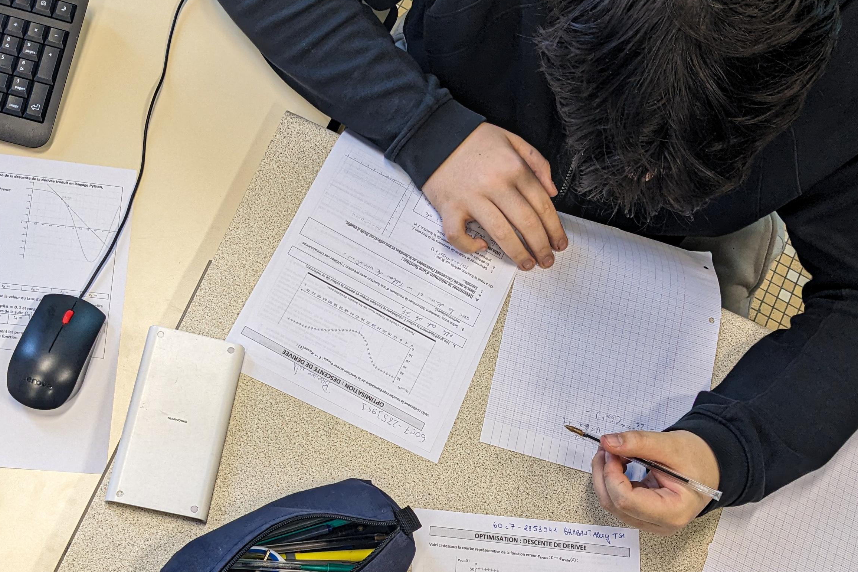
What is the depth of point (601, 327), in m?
0.82
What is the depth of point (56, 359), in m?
0.76
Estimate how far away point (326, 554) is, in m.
0.70
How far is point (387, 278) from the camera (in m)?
0.80
